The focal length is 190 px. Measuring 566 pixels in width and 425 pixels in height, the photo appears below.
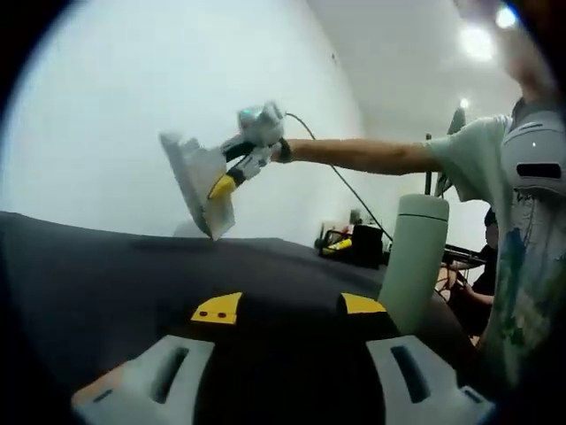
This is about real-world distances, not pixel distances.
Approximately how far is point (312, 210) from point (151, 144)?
99.1 centimetres

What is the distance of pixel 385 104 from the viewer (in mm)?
1759

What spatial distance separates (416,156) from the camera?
0.294 metres

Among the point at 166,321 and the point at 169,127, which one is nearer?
the point at 166,321

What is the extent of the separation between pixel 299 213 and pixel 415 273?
92.9 centimetres

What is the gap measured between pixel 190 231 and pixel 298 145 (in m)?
0.400

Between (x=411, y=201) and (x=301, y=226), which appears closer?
(x=411, y=201)

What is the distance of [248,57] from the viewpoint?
21.05 inches

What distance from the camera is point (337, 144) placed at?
0.348 meters

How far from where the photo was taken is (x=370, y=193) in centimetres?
222.3

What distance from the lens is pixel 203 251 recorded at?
0.407 meters

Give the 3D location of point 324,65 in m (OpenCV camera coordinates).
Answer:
(0.283, -1.104, 1.054)

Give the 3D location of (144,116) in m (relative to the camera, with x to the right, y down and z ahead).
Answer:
(-0.354, -0.240, 0.318)

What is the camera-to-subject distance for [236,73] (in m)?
0.518

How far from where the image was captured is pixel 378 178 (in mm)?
2171

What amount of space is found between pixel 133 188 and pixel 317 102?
110.2cm

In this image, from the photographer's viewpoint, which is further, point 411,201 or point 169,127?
point 169,127

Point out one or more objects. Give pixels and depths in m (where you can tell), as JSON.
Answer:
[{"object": "white wall", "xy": [133, 106]}, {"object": "dark table", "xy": [106, 266]}, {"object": "white cardboard box", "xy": [196, 181], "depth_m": 0.252}, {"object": "pale green cup", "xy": [411, 261], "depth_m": 0.135}]
